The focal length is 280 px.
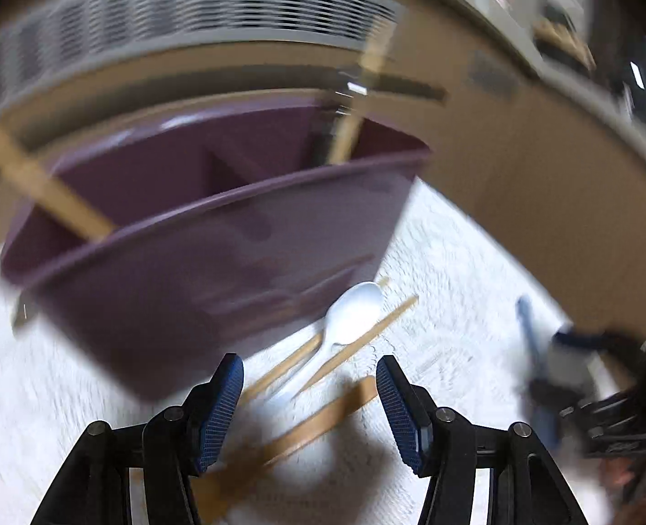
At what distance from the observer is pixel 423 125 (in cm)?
39.1

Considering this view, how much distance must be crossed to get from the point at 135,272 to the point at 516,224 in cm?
87.1

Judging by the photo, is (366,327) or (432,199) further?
(432,199)

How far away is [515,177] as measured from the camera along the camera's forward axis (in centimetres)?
62.4

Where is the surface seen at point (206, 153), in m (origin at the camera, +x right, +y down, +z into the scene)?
(-0.060, -0.059, 0.131)

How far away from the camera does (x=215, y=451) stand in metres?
0.07

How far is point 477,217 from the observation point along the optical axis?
0.78 metres

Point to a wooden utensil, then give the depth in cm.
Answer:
(307, 432), 12.3 cm

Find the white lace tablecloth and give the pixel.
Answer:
[444, 296]

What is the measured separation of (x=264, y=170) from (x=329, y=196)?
0.253ft

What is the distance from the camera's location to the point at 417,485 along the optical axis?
10.9 centimetres

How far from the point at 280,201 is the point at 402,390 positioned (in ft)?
0.25

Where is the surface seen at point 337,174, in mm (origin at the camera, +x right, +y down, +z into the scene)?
(5, -30, 94)

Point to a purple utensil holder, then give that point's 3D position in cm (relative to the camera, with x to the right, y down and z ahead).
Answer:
(198, 268), at (-3.9, 0.2, 8.2)

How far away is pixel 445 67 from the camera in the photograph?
32.2cm

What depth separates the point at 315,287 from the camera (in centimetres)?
13.8

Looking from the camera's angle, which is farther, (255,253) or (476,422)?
(476,422)

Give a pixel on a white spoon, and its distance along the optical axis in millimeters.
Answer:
(348, 318), 163 millimeters

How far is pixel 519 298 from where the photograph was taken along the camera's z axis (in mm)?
221

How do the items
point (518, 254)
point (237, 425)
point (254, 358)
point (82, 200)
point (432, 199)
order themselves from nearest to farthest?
point (82, 200) < point (237, 425) < point (254, 358) < point (432, 199) < point (518, 254)

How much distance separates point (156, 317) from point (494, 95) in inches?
26.22
